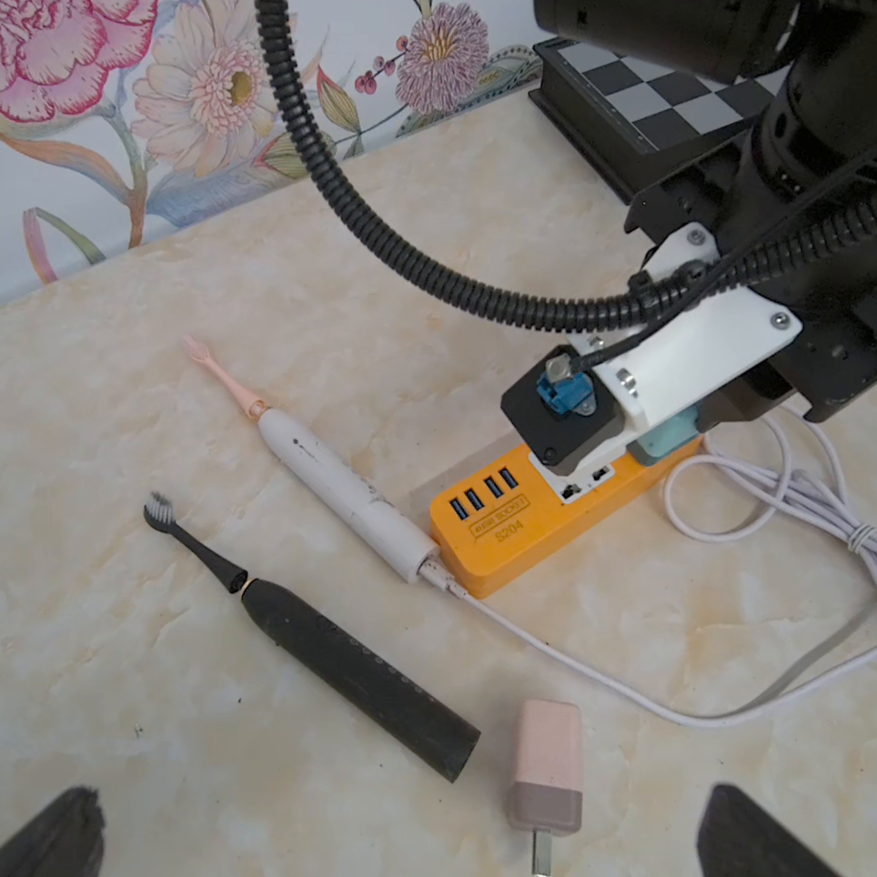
Prompt: Report the distance the orange power strip seen at (506, 519) lies ahead of the fingertips along the gripper's heading. Answer in cm.
Response: 20.5 centimetres

Prompt: Tell me how far the end effector's fingertips are from the white electric toothbrush seen at (354, 500). Answer in cm.
Response: 24.4 centimetres

Prompt: Moving forward 6 centimetres along where it's aimed, does the hand stay short of the black toothbrush seen at (408, 712)? Answer yes or no.
Response: Yes

Prompt: For alignment with the orange power strip seen at (506, 519), would you move the gripper left or right?
Response: Right

Prompt: How far is the black toothbrush seen at (408, 712) displaced sideways from the gripper fingers in cm?
Response: Right by 0.2 centimetres

